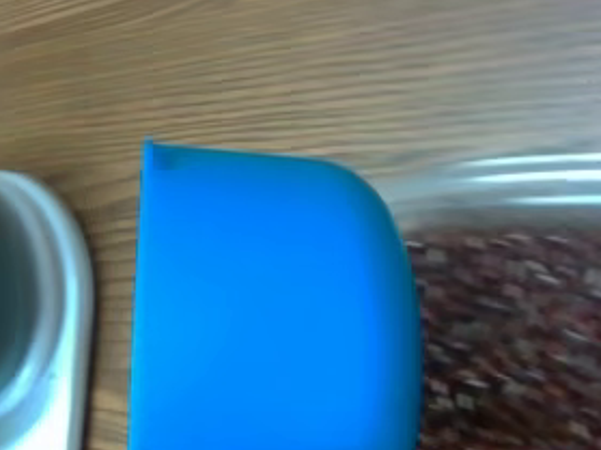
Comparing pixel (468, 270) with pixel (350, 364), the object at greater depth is pixel (468, 270).
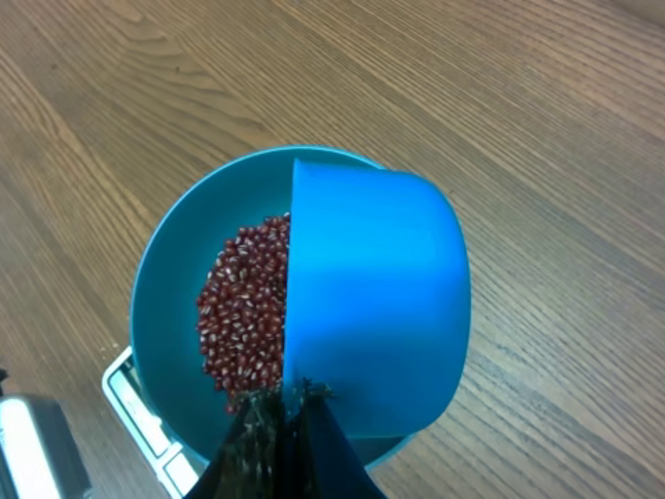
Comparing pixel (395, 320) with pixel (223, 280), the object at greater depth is pixel (223, 280).
